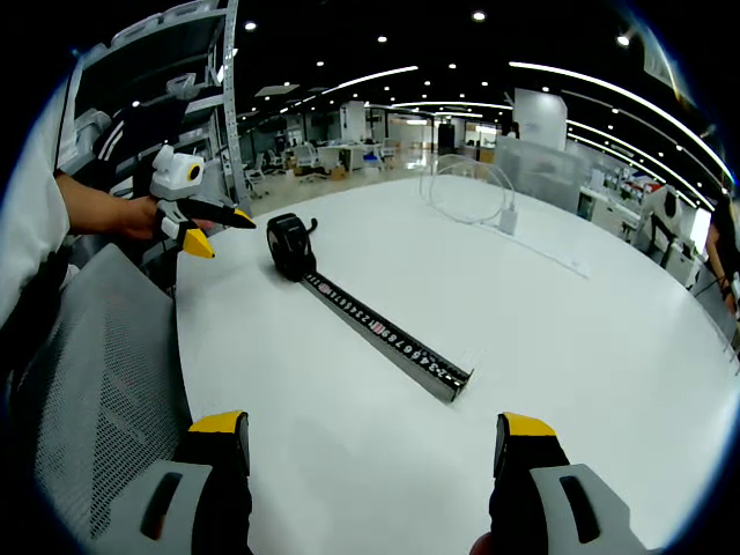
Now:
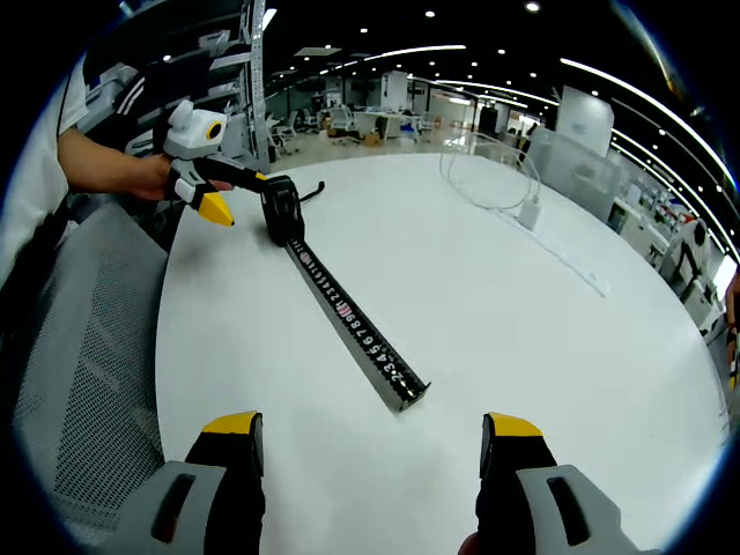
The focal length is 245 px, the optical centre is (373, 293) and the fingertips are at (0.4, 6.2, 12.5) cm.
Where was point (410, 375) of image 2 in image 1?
[453, 369]
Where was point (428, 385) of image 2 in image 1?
[471, 373]
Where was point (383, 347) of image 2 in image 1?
[423, 351]
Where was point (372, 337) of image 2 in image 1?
[411, 345]
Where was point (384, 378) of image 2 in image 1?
[432, 377]
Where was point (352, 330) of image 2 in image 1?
[391, 343]
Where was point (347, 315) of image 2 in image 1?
[382, 331]
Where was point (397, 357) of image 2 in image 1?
[437, 357]
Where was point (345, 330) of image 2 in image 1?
[385, 345]
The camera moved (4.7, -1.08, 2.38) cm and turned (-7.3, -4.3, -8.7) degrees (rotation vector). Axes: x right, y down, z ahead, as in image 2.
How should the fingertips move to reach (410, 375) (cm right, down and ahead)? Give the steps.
Match in image 1: (453, 369)
Lens distortion: small
With the camera's turn undone = (453, 369) rotated by (7.3, 4.3, 8.7) degrees = (461, 350)
Shift in x = 461 − 410 = 51 px
Pixels from centre = 461 − 373 = 88 px
Depth = (focal length × move right − pixels from centre × move ahead) ÷ shift = (245 × 4.7 − 88 × 2.38) ÷ 51 = (1151.5 − 209.44) ÷ 51 = 942.06 ÷ 51 = 18.5 cm
Right of the camera ≈ 2.9 cm
Down from the camera ≈ 6.5 cm
From the fingertips = (right, down, depth) − fingertips = (2.9, 6.5, 18.5) − (0.4, 6.2, 12.5) = (2.5, 0.3, 6.0) cm
Is that point where the fingertips would close? no
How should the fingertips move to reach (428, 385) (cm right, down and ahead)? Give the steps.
Match in image 1: (471, 373)
Lens distortion: too large to triangulate
Estimated depth ≈ 16.7 cm
Right of the camera ≈ 4.0 cm
Down from the camera ≈ 6.7 cm
From the fingertips = (right, down, depth) − fingertips = (4.0, 6.7, 16.7) − (0.4, 6.2, 12.5) = (3.6, 0.5, 4.2) cm
Is that point where the fingertips would close? no
